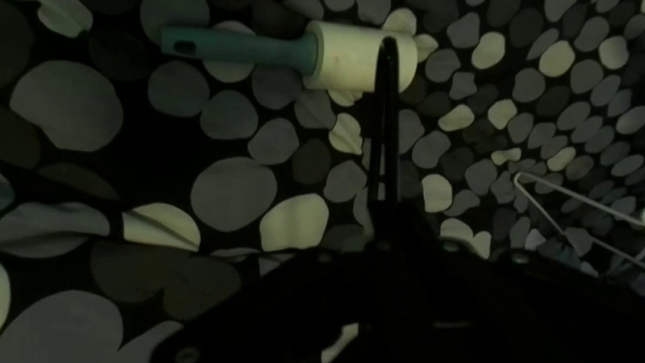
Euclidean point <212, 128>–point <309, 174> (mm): 117
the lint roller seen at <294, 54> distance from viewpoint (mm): 378
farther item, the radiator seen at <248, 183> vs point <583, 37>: No radiator in view.
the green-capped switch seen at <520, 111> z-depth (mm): Green-capped switch not visible.
